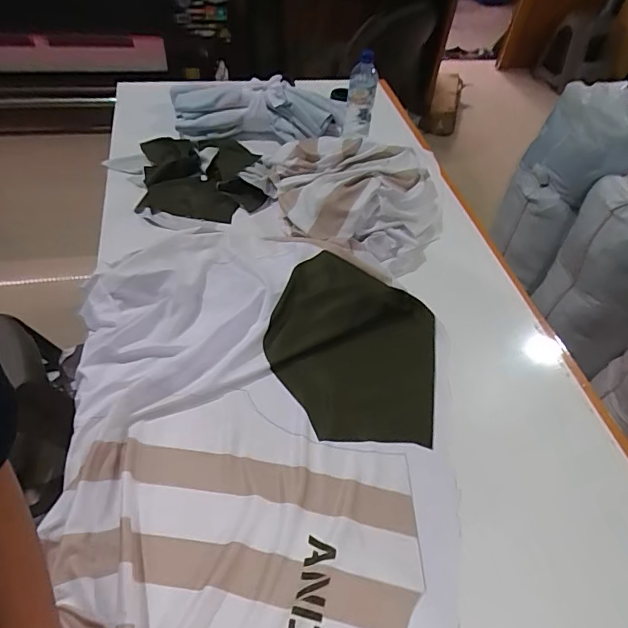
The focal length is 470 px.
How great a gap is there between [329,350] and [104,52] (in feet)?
7.018

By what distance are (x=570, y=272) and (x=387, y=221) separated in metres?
0.788

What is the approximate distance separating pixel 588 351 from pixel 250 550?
3.932ft

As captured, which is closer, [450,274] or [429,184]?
[450,274]

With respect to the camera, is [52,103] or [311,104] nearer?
[311,104]

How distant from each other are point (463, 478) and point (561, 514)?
0.505ft

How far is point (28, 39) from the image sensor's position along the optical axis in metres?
2.212

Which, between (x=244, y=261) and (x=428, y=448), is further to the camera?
(x=244, y=261)

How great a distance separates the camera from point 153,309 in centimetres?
79.5

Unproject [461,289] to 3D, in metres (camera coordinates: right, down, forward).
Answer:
(0.279, -0.046, 0.890)

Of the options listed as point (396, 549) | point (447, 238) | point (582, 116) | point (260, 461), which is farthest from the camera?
point (582, 116)

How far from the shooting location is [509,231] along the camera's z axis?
1.587 m

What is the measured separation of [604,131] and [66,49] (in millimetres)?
2322

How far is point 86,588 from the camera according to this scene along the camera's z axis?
0.529 metres

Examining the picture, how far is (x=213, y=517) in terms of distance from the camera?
0.594 meters

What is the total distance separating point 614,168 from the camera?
1262mm

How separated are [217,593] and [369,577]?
179 mm

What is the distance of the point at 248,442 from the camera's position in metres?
0.662

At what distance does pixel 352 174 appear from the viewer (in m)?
0.928

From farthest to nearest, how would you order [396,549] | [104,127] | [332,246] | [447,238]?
[104,127] → [447,238] → [332,246] → [396,549]

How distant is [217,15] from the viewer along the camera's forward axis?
197.4cm

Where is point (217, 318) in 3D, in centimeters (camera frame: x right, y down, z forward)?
(-16.0, 0.7, 77.7)

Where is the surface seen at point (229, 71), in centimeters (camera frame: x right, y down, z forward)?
(-38.6, -110.5, 214.4)
